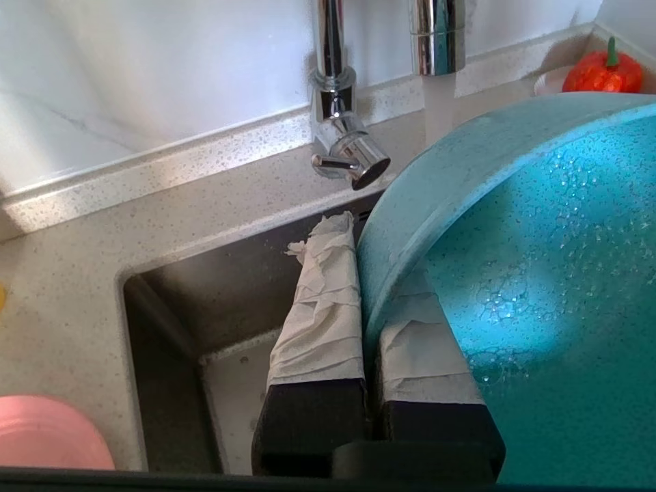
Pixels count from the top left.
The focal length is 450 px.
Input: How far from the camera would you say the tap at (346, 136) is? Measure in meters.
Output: 0.410 m
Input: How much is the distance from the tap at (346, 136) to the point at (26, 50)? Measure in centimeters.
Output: 26.9 cm
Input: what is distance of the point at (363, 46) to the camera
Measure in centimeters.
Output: 46.3 cm
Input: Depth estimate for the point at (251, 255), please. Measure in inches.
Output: 19.1 in
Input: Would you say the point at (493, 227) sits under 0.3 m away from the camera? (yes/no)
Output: Yes
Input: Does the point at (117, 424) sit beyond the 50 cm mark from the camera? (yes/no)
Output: No
